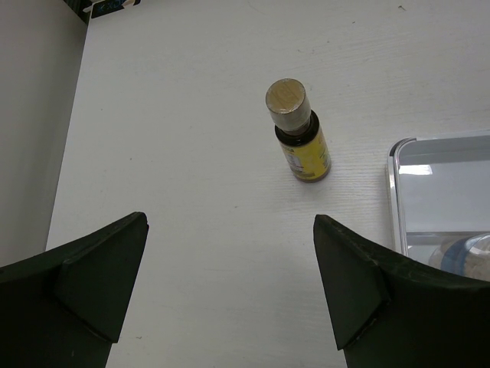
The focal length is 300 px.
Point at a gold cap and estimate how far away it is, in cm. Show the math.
Pixel: (286, 100)
Edges: (279, 79), (296, 129)
Size in the image = sqrt((296 - 279)^2 + (129 - 79)^2) = 53 px
True size: about 3.7 cm
Distance = focal length * true size / size in the image = 300 * 3.7 / 53 = 20.9 cm
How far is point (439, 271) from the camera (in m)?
0.077
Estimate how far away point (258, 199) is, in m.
0.353
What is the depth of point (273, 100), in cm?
20.7
